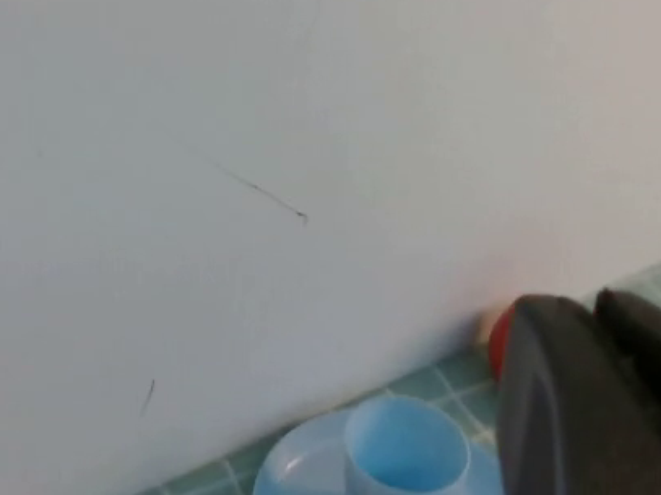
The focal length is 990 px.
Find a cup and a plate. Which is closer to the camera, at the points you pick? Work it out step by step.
Cup: at (406, 447), depth ≈ 65.5 cm
Plate: at (306, 461), depth ≈ 72.7 cm
Depths: 65.5 < 72.7
Answer: cup
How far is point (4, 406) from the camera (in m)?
0.587
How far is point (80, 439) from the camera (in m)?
0.637
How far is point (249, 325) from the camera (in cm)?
66.1
